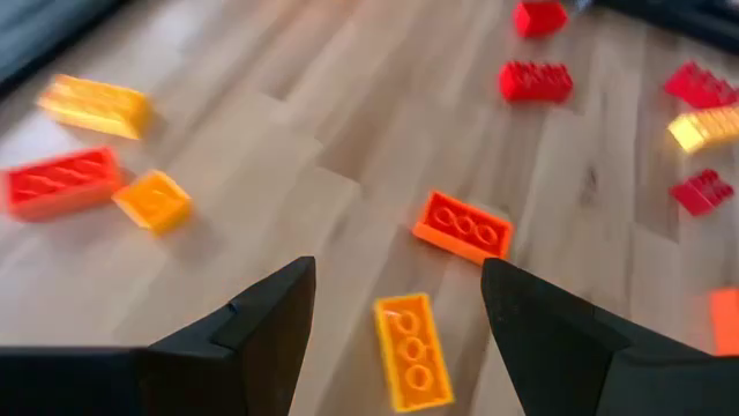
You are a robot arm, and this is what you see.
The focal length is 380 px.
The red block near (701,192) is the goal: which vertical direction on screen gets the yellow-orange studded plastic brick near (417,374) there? up
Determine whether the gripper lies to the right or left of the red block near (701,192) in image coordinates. left
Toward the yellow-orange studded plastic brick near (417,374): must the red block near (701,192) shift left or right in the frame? left
